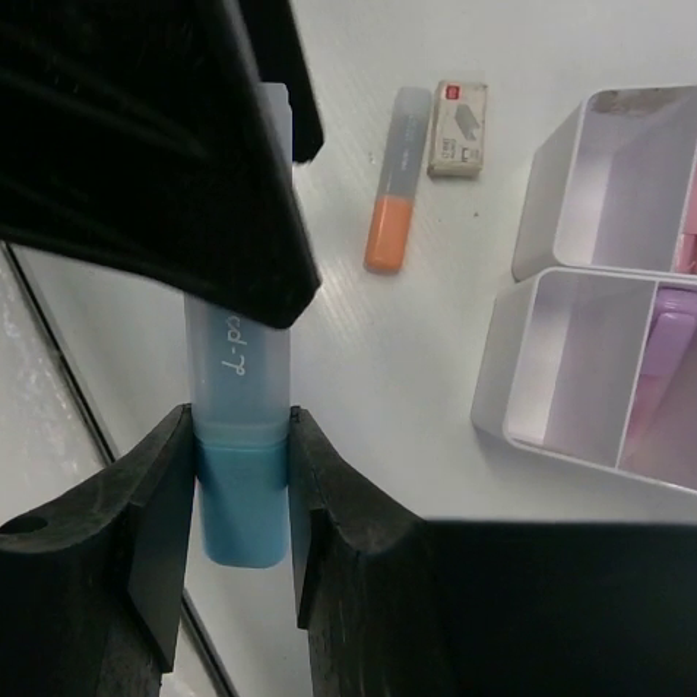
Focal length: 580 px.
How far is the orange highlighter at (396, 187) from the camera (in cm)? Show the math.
Real span ≈ 12.2 cm
Endpoints: (381, 272), (416, 87)
Apparent span = √((416 - 381)² + (272 - 87)²) = 188 px
Depth = focal length · real span / apparent span = 580 · 12.2 / 188 = 37.6 cm
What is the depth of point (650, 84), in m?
0.356
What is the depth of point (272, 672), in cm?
37.0
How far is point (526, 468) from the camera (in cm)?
35.8
